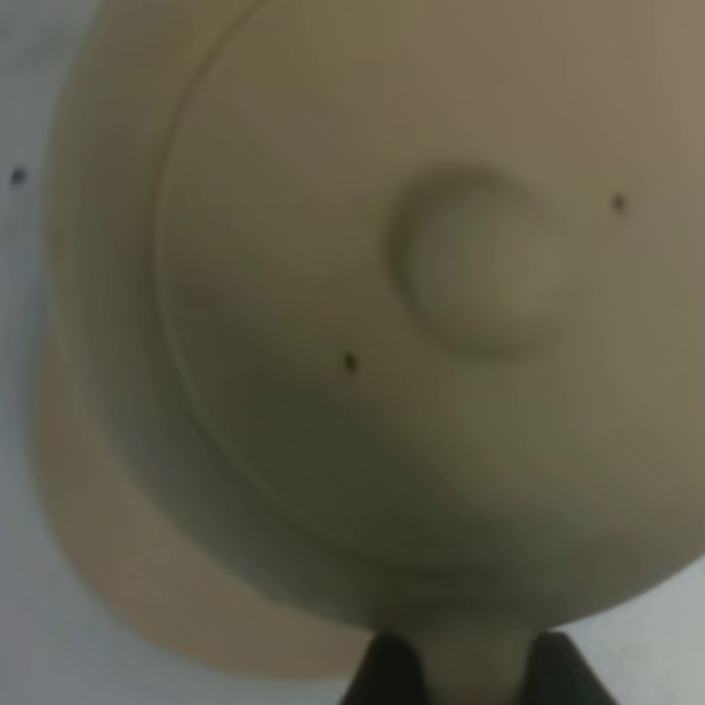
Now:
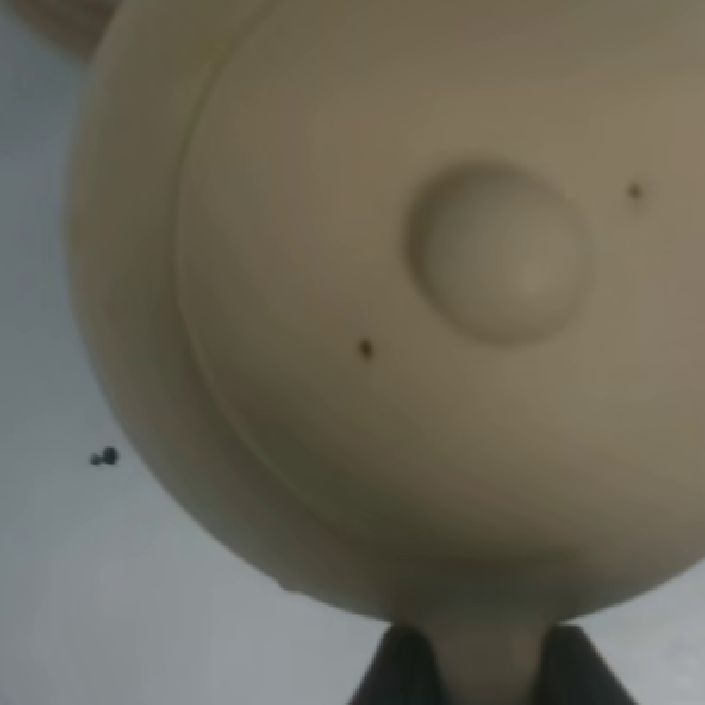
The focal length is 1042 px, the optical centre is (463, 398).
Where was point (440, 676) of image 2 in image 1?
on the gripper
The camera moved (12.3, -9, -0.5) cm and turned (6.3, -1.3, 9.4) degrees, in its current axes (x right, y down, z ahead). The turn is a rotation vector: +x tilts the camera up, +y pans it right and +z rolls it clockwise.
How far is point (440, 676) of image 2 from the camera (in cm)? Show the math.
In image 1: it moves with the camera, so can't triangulate
Depth by eye ≈ 10.7 cm
